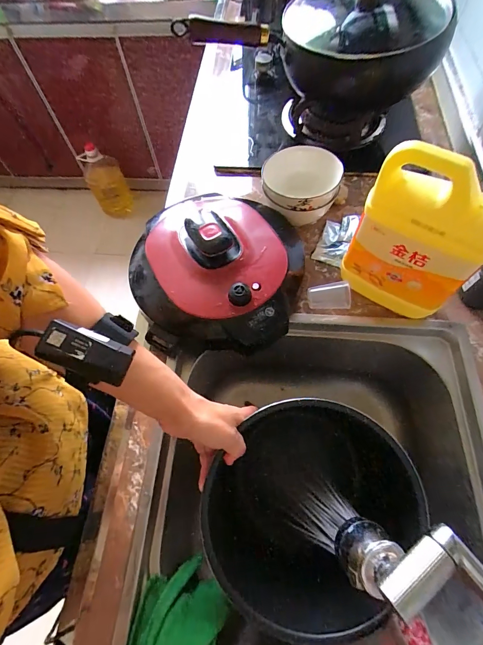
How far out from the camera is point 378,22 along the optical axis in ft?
2.02

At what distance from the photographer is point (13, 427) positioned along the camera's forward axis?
1.001ft

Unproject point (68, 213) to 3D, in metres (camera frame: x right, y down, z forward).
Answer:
(-0.855, -0.537, 1.593)

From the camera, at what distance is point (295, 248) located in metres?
0.55

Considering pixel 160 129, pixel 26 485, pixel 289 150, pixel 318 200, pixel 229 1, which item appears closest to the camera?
pixel 26 485

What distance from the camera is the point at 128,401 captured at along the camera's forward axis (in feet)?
1.05

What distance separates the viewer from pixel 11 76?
122.7 cm

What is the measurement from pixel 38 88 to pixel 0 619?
5.368 ft

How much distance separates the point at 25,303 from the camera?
0.27m

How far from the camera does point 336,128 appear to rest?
65.6cm

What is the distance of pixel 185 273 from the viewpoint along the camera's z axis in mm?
450

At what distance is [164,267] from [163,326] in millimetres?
85

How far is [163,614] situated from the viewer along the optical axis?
1.133 feet

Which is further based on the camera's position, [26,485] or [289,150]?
[289,150]

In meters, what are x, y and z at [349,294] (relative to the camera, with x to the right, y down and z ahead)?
(0.161, -0.042, 0.481)

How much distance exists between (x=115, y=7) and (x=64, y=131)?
0.56 m

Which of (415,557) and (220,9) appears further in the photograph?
(220,9)

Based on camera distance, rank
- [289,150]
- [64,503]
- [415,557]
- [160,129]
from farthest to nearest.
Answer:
[160,129] → [289,150] → [64,503] → [415,557]

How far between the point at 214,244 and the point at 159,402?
22.6cm

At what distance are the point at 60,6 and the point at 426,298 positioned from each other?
4.636 feet

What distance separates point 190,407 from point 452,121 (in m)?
0.78

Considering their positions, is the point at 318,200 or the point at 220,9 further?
the point at 220,9

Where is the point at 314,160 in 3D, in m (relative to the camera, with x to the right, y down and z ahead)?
(0.119, -0.262, 0.523)
